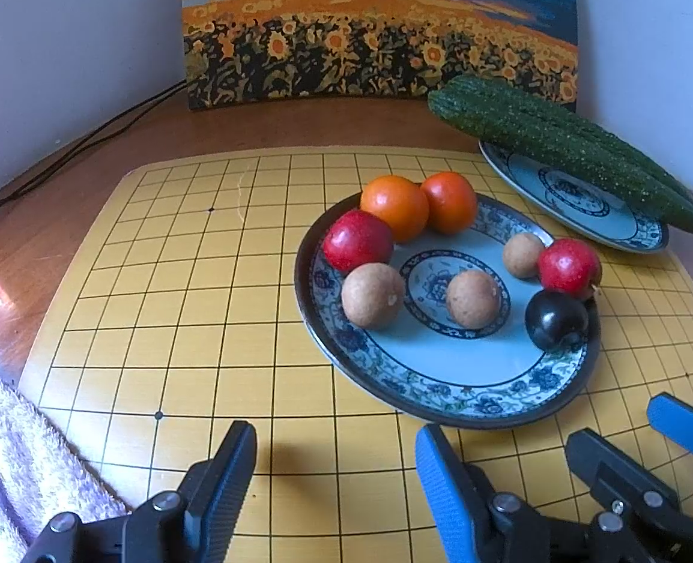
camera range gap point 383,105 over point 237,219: 15 cm
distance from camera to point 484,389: 13 cm
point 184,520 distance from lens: 6 cm
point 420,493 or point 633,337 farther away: point 633,337
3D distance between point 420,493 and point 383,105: 36 cm
